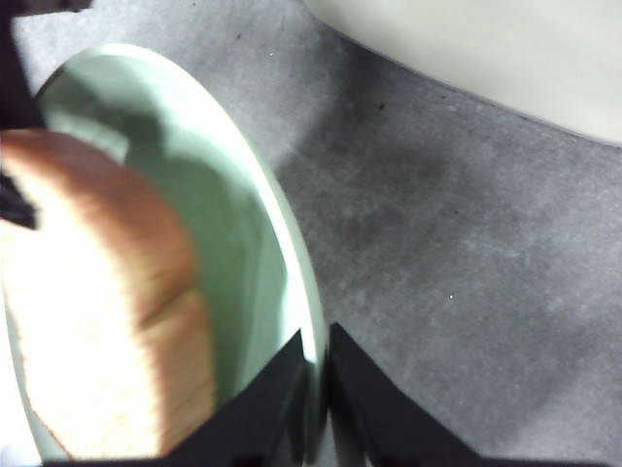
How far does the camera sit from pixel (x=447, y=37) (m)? 0.189 m.
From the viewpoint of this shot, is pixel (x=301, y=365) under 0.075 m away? No.
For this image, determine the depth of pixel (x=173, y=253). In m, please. 0.112 m.
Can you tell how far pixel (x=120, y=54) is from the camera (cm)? 13.7 cm.
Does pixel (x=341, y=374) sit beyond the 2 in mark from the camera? Yes.
